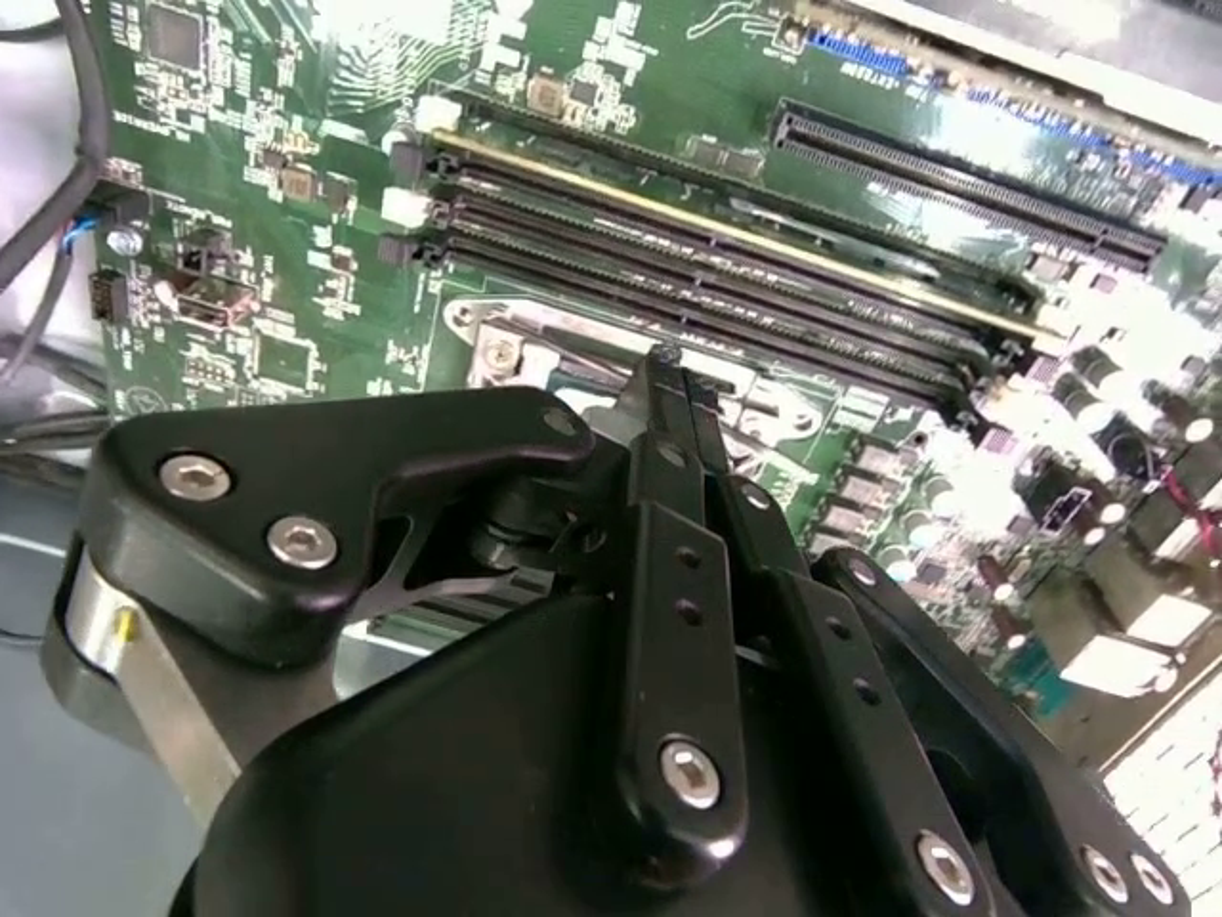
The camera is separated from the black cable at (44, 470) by 253 mm.
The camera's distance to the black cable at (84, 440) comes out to 239 mm.
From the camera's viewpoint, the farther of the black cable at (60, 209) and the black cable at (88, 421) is the black cable at (88, 421).
